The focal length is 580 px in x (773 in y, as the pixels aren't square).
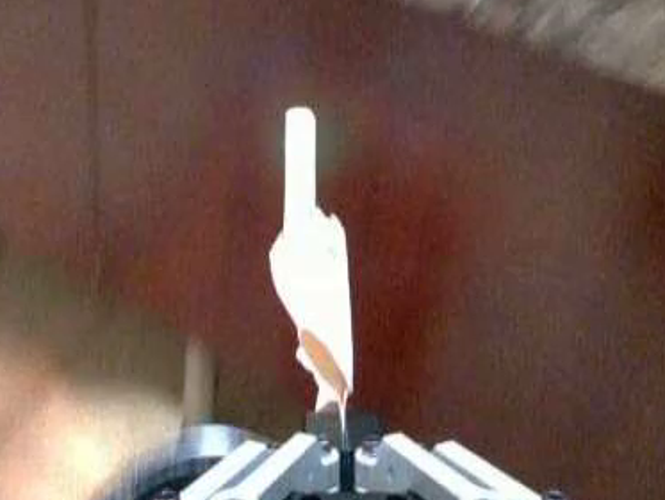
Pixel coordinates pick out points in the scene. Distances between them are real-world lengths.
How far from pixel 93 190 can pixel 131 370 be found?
0.28 m

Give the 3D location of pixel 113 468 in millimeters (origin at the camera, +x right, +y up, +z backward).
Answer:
(-280, -209, -732)

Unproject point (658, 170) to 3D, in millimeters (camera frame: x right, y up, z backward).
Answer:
(239, 44, -434)

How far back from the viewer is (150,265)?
0.63 metres

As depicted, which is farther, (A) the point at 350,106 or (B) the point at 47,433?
(B) the point at 47,433

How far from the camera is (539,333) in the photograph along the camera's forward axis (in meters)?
0.52

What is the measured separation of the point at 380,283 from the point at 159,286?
0.838 ft

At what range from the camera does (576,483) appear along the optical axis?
0.56 meters

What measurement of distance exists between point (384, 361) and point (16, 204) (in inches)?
17.65

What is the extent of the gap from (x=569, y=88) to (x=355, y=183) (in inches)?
7.12

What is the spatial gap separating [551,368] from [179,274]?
0.38 m

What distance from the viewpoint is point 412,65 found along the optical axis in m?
0.45

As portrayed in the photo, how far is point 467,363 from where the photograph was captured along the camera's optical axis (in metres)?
0.55

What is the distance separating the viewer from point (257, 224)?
56.8 cm

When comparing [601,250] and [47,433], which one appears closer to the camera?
[601,250]

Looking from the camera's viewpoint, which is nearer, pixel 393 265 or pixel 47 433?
pixel 393 265

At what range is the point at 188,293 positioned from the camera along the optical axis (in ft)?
2.07

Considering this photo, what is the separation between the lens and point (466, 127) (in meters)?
0.47

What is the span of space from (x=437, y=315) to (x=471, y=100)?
0.513 feet

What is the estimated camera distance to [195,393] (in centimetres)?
73.9

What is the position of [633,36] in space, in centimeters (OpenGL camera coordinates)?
(18.9, 10.1, -37.0)
